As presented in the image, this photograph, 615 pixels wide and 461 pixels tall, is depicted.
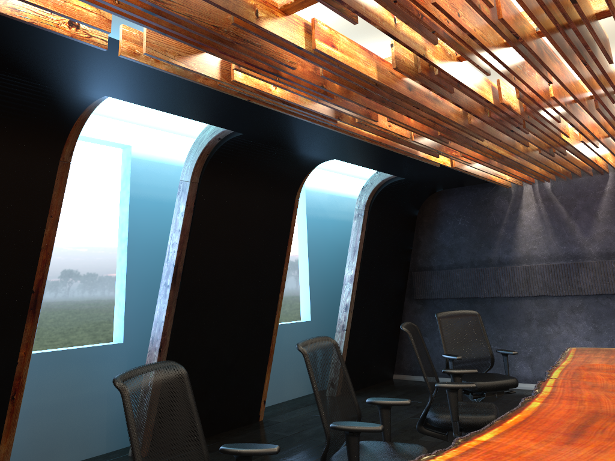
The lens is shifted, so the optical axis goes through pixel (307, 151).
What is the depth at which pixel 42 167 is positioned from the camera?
13.9 feet

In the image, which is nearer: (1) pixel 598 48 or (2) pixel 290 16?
(2) pixel 290 16

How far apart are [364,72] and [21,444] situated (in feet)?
14.9

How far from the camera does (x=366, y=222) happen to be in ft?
26.1

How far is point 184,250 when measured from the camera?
5.38 metres

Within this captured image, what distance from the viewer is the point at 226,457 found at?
5.04 metres

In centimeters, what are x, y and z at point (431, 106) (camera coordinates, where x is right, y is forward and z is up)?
(101, 431, 37)

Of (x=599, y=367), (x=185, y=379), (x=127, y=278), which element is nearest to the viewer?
(x=185, y=379)

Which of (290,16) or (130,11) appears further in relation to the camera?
(290,16)

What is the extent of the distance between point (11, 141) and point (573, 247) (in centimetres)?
718

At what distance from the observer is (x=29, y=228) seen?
4.17 meters

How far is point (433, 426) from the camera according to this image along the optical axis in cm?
425

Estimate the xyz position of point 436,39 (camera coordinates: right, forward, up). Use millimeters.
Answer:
(765, 3127, 663)

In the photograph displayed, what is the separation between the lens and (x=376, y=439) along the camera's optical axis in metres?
5.43

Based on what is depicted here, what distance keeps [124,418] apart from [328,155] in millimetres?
3584

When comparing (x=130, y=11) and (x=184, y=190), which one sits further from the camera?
(x=184, y=190)

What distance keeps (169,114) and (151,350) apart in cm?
257

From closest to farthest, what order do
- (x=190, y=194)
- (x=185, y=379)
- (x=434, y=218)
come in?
(x=185, y=379), (x=190, y=194), (x=434, y=218)

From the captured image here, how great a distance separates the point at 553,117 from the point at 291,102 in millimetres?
2406

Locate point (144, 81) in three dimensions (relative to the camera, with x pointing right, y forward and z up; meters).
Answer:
(-1.18, 3.81, 0.50)

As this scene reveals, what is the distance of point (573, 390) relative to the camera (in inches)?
136

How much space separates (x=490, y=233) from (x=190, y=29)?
22.3 ft

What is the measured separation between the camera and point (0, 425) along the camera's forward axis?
411 cm
